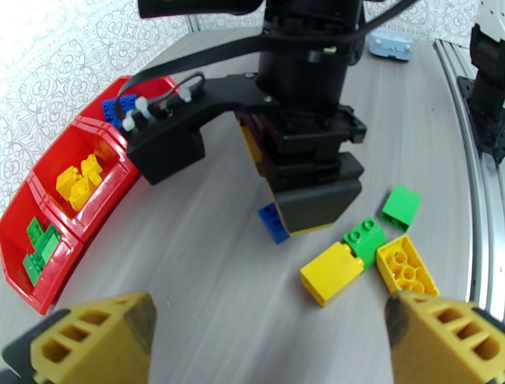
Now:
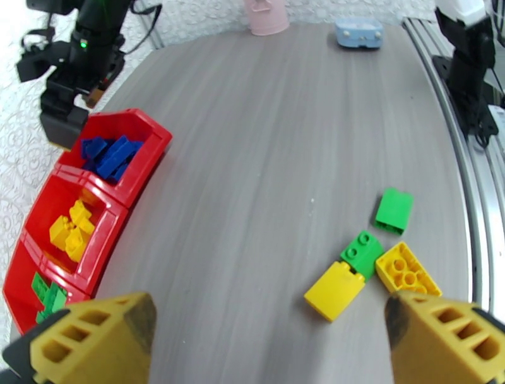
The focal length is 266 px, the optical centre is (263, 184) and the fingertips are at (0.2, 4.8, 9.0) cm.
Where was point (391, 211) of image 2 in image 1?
[398, 206]
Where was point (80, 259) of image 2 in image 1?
[82, 206]
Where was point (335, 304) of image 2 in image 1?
[331, 283]
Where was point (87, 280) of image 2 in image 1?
[84, 227]
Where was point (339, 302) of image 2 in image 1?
[336, 281]
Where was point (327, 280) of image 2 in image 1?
[326, 257]
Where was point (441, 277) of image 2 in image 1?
[440, 278]
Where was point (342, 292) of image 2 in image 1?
[340, 272]
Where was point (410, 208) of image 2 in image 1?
[417, 207]
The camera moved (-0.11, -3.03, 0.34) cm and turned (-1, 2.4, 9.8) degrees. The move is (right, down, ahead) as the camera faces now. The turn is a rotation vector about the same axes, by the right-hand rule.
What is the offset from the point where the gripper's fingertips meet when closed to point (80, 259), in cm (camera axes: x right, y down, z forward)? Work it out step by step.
Same point in image 1: (82, 206)
Lens distortion: too large to triangulate
Estimated depth ≈ 24.1 cm
Right of the camera ≈ -21.6 cm
Down from the camera ≈ 8.8 cm
Offset = (right, down, depth) − fingertips = (-21.6, 8.8, 24.1) − (0.2, 4.8, 9.0) = (-21.8, 4.0, 15.1) cm
Between the fingers? no
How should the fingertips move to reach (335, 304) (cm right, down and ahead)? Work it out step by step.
Same point in image 1: (331, 283)
Lens distortion: too large to triangulate
Estimated depth ≈ 18.0 cm
Right of the camera ≈ 5.4 cm
Down from the camera ≈ 9.1 cm
Offset = (right, down, depth) − fingertips = (5.4, 9.1, 18.0) − (0.2, 4.8, 9.0) = (5.2, 4.3, 9.0) cm
Between the fingers? no
